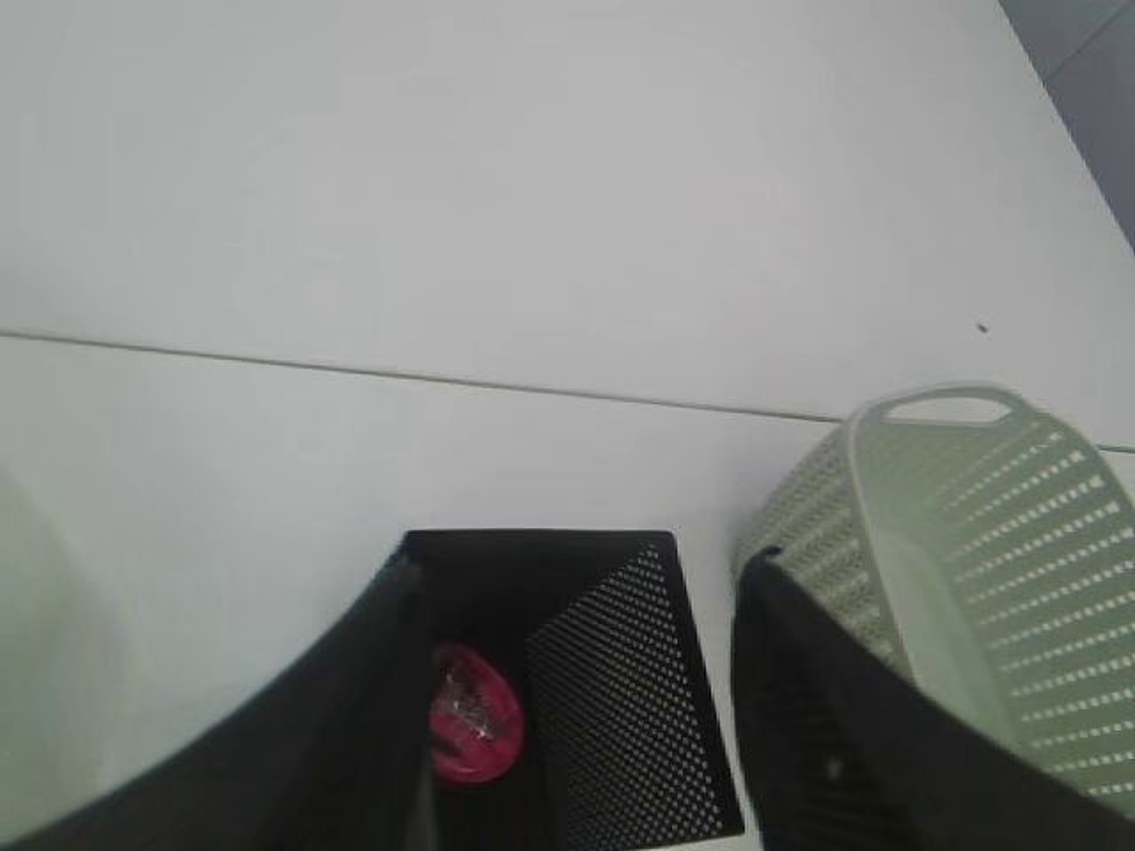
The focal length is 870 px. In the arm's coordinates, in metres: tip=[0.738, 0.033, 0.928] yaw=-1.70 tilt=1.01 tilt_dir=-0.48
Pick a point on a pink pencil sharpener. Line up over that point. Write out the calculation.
Pink pencil sharpener: at (476, 715)
Spot straight below the gripper: (286, 788)
Offset right in the image ≈ 0.050 m
Offset up in the image ≈ 0.021 m
Image right, in the arm's axes = (cos(yaw), sin(yaw)) = (cos(-1.70), sin(-1.70)) = (-0.129, -0.992)
Image up, in the arm's axes = (-sin(yaw), cos(yaw)) = (0.992, -0.129)
Move = offset right · image right + offset up · image up = 0.050 · (-0.129, -0.992) + 0.021 · (0.992, -0.129) = (0.014, -0.052) m
New position = tip + move = (0.738, 0.033) + (0.014, -0.052) = (0.752, -0.019) m
Distance to move = √(0.014² + (-0.052)²) = 0.054 m
Lined up before moving (within 0.02 m)? 0.054 ≥ 0.02, so no
